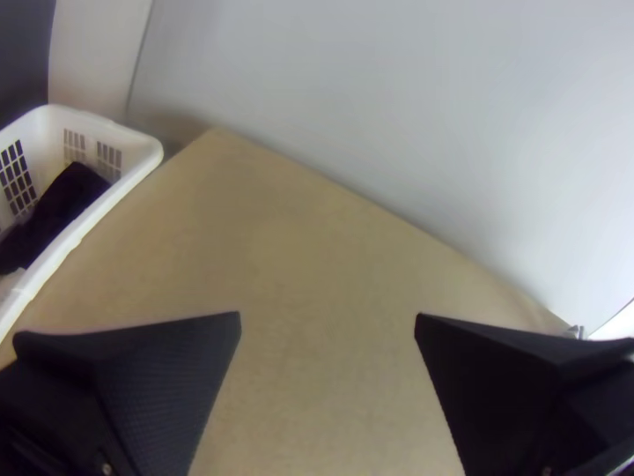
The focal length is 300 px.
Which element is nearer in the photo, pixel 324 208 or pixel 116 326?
pixel 116 326

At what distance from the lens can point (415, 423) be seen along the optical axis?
31.4cm

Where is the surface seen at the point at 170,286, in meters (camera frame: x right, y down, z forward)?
(-0.168, 0.054, 0.317)

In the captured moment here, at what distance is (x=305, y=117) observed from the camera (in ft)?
2.118

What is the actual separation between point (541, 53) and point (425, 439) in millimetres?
732

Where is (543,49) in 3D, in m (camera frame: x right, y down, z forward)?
(0.469, -0.399, 0.409)

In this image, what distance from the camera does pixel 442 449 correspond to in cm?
29.5

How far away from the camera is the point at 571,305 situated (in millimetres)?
776

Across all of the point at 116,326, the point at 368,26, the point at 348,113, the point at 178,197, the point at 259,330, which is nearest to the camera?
the point at 116,326

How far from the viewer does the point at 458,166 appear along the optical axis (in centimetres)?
62.9

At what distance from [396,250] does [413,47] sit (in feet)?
1.345

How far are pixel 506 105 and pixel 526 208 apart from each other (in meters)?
0.274

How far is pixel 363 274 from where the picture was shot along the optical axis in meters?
0.461

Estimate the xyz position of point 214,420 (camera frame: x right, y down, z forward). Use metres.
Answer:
(-0.099, 0.173, 0.240)

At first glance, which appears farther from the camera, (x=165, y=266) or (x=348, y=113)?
(x=348, y=113)

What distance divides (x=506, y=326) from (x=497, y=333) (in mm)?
606

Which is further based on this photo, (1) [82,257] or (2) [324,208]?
(2) [324,208]

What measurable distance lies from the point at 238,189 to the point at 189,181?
0.081 m

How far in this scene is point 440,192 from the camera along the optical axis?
0.681m

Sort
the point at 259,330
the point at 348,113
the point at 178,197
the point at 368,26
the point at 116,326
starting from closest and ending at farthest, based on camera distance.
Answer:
the point at 116,326, the point at 259,330, the point at 178,197, the point at 368,26, the point at 348,113

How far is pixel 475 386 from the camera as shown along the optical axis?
6.3 cm

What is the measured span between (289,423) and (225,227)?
26.8cm

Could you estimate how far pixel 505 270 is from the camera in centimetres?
76.5
